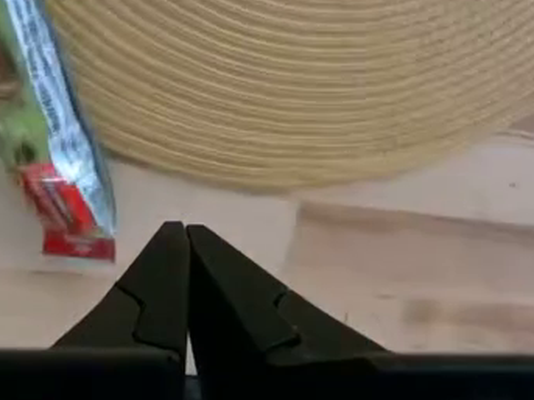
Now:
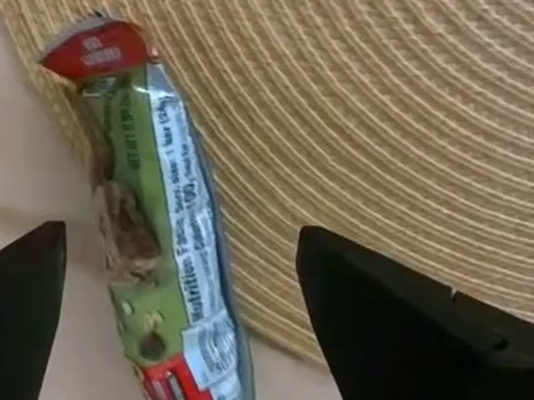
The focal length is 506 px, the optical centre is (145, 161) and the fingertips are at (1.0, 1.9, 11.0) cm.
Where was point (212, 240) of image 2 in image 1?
[59, 69]
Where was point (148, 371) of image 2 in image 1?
[26, 175]
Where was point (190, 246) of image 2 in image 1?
[41, 73]
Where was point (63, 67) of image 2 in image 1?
out of view
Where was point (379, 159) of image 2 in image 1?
out of view
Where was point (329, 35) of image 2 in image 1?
out of view
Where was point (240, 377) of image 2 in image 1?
[98, 175]
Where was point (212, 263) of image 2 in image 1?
[62, 87]
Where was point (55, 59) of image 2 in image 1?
out of view
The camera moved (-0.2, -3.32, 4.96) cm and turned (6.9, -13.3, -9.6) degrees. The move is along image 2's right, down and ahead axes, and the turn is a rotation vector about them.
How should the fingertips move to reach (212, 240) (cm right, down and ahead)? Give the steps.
Same point in image 1: (59, 69)
Lens distortion: small
Without the rotation = (59, 69) rotated by (-6.9, 13.3, 9.6) degrees = (188, 128)
Parallax in y = 128 - 240 = -112 px
Pixels from centre = 128 - 161 = -33 px
Depth = (focal length × move down - pixels from centre × move ahead) / parallax = (506 × (-3.32) - (-33) × 4.96) / (-112) = (-1679.92 - (-163.68)) / (-112) = -1516.24 / (-112) = 13.5 cm
Right of the camera = (x - centre x) × depth / focal length = (212 - 145) × 13.5 / 506 = 1.8 cm
Down from the camera = (y - centre y) × depth / focal length = (240 - 161) × 13.5 / 506 = 2.1 cm
Offset = (right, down, depth) - fingertips = (1.8, 2.1, 13.5) - (1.0, 1.9, 11.0) = (0.8, 0.2, 2.5) cm
Would closing now pinch that exact spot? no
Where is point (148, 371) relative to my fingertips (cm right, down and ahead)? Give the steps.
Same point in image 1: (26, 175)
Lens distortion: small
Without the rotation = (26, 175) rotated by (-6.9, 13.3, 9.6) degrees = (139, 225)
Parallax in y = 225 - 371 = -146 px
Pixels from centre = 225 - 161 = 64 px
Depth = (focal length × move down - pixels from centre × move ahead) / parallax = (506 × (-3.32) - 64 × 4.96) / (-146) = (-1679.92 - 317.44) / (-146) = -1997.36 / (-146) = 13.7 cm
Right of the camera = (x - centre x) × depth / focal length = (148 - 145) × 13.7 / 506 = 0.1 cm
Down from the camera = (y - centre y) × depth / focal length = (371 - 161) × 13.7 / 506 = 5.7 cm
Offset = (right, down, depth) - fingertips = (0.1, 5.7, 13.7) - (1.0, 1.9, 11.0) = (-0.9, 3.8, 2.7) cm
Would closing now pinch that exact spot? no
